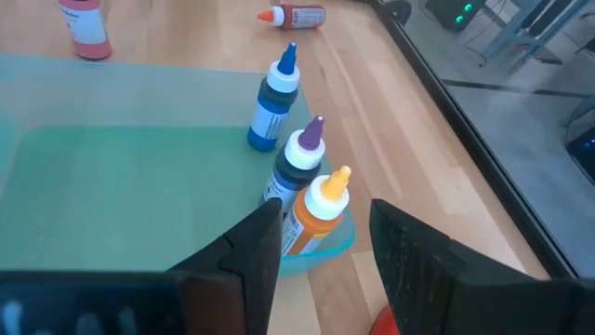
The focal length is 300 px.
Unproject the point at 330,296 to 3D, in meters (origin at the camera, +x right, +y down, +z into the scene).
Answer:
(0.029, 0.110, 0.257)

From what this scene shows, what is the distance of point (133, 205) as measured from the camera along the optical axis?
0.253m

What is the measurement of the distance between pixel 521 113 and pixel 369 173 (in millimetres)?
2232

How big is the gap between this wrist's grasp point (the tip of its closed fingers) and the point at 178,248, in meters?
0.177

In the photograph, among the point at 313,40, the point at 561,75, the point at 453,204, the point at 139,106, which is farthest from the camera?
the point at 561,75

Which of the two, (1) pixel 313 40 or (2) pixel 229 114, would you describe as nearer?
(2) pixel 229 114

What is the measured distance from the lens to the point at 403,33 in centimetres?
58.3

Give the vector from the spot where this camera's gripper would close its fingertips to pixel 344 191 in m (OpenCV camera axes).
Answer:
(0.020, -0.003, 0.087)

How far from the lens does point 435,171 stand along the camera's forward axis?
1.293 ft

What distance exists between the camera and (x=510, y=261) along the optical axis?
33.8 centimetres

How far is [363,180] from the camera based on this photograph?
348 mm

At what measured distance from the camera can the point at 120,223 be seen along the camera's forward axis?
240 mm

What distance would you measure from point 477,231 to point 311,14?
1.286 ft

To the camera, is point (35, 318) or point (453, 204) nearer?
point (35, 318)

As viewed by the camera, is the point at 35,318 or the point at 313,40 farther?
the point at 313,40

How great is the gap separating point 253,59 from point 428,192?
29.0 cm

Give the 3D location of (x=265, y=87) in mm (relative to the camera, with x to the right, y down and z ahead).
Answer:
(-28, -70, 269)

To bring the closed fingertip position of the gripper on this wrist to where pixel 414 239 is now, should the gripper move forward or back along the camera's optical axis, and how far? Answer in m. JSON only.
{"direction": "back", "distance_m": 0.034}

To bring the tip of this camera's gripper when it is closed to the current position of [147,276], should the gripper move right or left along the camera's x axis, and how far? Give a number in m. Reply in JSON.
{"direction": "left", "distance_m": 0.028}

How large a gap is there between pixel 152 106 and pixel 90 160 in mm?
75

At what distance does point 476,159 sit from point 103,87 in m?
0.459

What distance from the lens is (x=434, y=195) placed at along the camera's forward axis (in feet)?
1.205

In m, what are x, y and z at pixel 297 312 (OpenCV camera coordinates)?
(0.000, 0.116, 0.242)

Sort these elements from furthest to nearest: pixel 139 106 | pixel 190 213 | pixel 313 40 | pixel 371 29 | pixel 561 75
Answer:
pixel 561 75, pixel 371 29, pixel 313 40, pixel 139 106, pixel 190 213

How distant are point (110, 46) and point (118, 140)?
140 millimetres

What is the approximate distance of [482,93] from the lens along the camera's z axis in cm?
202.5

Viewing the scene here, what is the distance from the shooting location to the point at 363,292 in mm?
268
